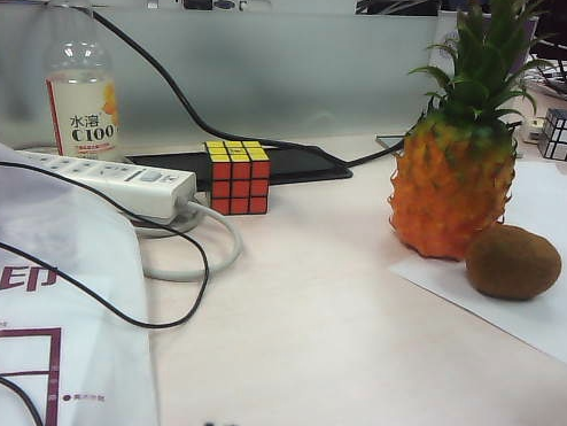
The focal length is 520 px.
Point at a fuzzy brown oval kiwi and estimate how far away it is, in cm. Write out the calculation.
Pixel: (514, 260)
Endpoints: (501, 298), (524, 230)
Size in pixels = √((524 − 501)² + (298 − 230)²) = 72 px
Real size ≈ 5.7 cm
Distance from the camera = focal length × real size / size in pixels = 520 × 5.7 / 72 = 41.2 cm
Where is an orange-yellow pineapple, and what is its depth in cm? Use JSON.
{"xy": [451, 185], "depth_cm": 42.6}
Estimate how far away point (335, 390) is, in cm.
32.2
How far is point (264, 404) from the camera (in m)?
0.309
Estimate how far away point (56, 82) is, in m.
0.509
